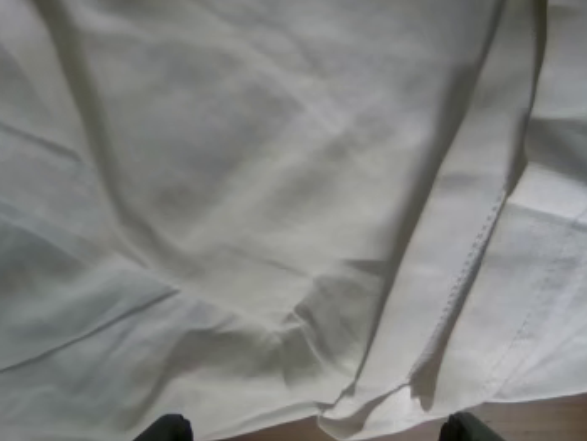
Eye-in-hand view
1. What's the extra depth of the spot at pixel column 306, row 339 beyond the spot at pixel column 458, row 221, in millimetres? Leave out the unit.
23
2. How far does the spot at pixel column 29, row 409 lie from the point of view of this shot, in millimetres? Leave out the unit.
164
3. Give the depth of the spot at pixel column 190, row 228 relative to the camera. Measure in millimetres. Leave out the unit.
158
4. Any idea how far the spot at pixel column 29, row 409 is from the spot at pixel column 148, row 37, in millimetres? Leave out the unit.
114
5. how far is the spot at pixel column 189, row 118 from the spot at pixel column 47, row 281 in real life
Measure in millimetres. Leave out the unit.
61
6. Estimate the distance that separates the spot at pixel column 190, row 228 and the spot at pixel column 458, row 221. Measure in millimetres. Leave out the unit.
74
7. How much distance separates the camera from the spot at pixel column 148, row 37, in millimetres? Leave out the unit.
135
